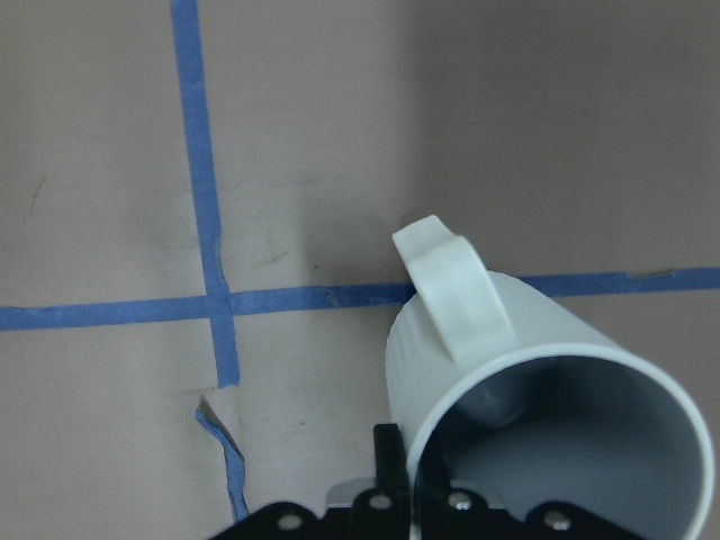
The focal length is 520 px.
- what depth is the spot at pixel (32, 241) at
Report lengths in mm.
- That's 225mm.
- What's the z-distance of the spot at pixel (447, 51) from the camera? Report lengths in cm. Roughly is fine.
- The depth is 21cm.
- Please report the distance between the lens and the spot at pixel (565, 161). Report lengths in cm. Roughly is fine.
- It's 22cm away.
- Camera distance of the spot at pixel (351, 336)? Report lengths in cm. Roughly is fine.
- About 24cm.
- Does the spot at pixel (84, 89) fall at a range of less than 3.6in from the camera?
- No.
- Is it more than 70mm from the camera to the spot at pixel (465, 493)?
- Yes.
